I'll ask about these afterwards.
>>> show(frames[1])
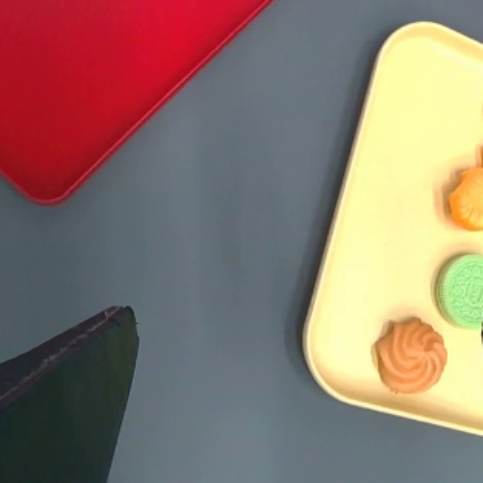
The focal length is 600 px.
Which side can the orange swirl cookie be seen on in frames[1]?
right

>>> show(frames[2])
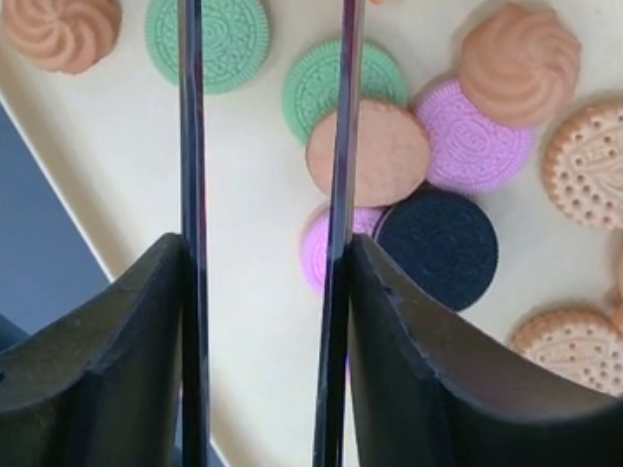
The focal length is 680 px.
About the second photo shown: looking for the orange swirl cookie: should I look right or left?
right

